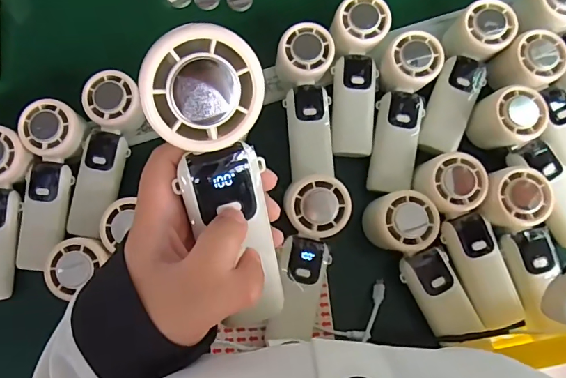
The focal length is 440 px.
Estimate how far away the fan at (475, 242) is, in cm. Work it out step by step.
Edge pixels: (438, 155), (519, 321)
True span ≈ 17.8 cm
Span in pixels = √((519 − 438)² + (321 − 155)²) = 185 px
Depth = focal length × true span / span in pixels = 440 × 17.8 / 185 = 42.3 cm
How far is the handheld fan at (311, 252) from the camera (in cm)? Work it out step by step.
Edge pixels: (322, 175), (298, 340)
True span ≈ 15.8 cm
Span in pixels = √((322 − 298)² + (340 − 175)²) = 167 px
Depth = focal length × true span / span in pixels = 440 × 15.8 / 167 = 41.6 cm
